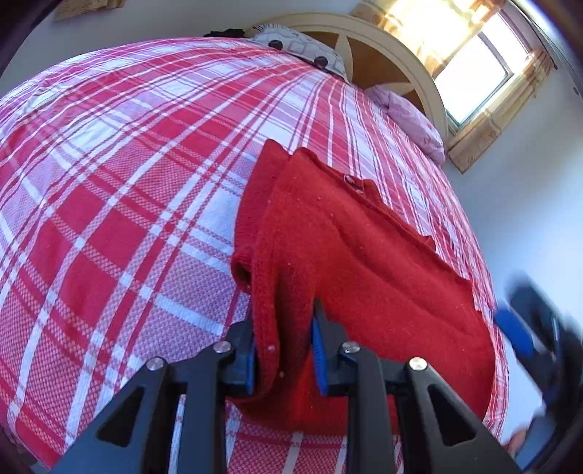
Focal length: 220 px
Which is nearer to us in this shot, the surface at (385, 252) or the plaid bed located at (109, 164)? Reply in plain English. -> The plaid bed located at (109, 164) is closer.
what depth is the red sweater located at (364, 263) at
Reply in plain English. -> The camera is 17.9 cm from the red sweater located at (364, 263).
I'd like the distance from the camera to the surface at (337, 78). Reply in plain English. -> Its depth is about 96.5 cm.
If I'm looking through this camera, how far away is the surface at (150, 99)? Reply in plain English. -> Looks like 18.2 cm.
